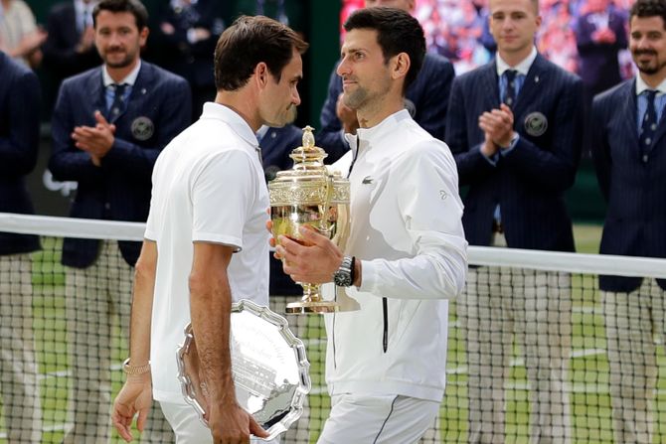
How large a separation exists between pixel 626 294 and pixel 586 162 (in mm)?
19898

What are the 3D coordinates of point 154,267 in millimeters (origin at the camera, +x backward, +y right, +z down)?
(-10437, -680, 174)

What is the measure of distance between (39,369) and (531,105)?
5983 mm

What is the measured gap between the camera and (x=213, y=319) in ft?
30.0

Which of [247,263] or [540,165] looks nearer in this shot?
[247,263]

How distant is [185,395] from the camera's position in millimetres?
9320

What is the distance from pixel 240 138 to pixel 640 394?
6.44 m

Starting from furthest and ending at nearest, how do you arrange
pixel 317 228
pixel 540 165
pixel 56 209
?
pixel 56 209 → pixel 540 165 → pixel 317 228

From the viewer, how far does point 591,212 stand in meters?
35.7

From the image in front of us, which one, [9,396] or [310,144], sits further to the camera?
[9,396]

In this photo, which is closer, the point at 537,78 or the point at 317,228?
the point at 317,228

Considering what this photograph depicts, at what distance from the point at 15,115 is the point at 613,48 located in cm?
1704

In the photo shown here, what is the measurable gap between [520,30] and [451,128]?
29.8 inches

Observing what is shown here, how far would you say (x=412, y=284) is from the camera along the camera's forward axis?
9633 millimetres

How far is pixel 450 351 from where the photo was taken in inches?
822

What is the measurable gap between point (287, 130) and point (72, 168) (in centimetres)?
139

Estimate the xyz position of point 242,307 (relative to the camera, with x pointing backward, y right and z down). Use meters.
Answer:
(-9.45, -0.31, 0.29)

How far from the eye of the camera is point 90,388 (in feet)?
54.4

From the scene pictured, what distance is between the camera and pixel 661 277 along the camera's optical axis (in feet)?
46.2

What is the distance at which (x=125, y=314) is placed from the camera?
56.2ft

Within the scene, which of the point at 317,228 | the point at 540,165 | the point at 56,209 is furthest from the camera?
the point at 56,209

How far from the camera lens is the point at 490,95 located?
665 inches

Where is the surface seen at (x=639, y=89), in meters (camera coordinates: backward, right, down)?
(-16.56, 1.85, -0.80)
